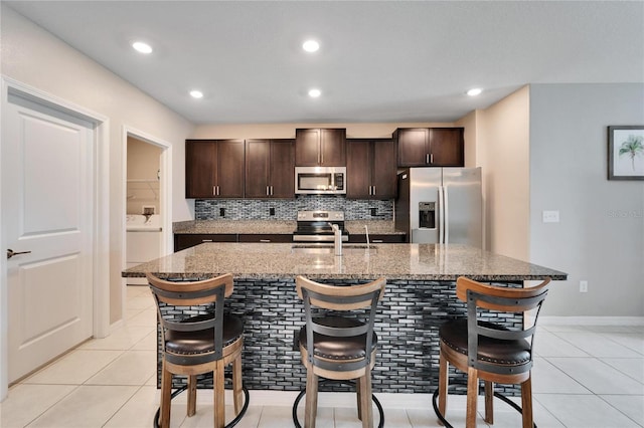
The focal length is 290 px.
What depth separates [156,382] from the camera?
2.06 metres

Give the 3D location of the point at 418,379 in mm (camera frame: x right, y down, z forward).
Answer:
(611, 1052, 1855)

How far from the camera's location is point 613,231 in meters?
3.08

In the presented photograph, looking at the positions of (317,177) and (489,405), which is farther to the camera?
(317,177)

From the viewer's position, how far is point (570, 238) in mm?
3100

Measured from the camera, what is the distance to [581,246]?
10.2 ft

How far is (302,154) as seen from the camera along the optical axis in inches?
169

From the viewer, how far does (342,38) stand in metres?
2.22

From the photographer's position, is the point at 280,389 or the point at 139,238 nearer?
the point at 280,389

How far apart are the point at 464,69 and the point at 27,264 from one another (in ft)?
12.9

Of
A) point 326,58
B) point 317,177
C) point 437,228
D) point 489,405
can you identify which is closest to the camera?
point 489,405

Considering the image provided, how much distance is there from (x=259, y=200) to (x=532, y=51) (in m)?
3.71

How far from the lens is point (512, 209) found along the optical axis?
3363 millimetres

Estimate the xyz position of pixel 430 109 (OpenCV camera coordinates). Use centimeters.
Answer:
(143, -139, 385)

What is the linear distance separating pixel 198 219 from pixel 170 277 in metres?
3.32

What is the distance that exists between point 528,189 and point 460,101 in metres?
1.32

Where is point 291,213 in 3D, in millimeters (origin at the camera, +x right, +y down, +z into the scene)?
(-486, -8, 4617)

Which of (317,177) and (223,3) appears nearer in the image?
(223,3)

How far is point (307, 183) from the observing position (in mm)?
4316

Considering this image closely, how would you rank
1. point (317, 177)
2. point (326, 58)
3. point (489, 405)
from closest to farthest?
point (489, 405) → point (326, 58) → point (317, 177)

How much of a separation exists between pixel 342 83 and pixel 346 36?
2.78 feet

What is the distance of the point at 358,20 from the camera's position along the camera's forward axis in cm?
200

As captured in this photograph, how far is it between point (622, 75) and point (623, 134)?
1.90 ft
